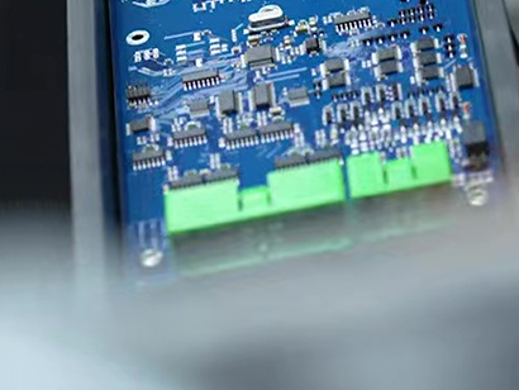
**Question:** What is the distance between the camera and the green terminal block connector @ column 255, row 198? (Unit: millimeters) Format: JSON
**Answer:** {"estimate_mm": 583}

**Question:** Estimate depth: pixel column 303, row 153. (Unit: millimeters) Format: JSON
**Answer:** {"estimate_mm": 598}

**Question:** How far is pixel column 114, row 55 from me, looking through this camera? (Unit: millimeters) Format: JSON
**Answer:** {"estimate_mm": 620}

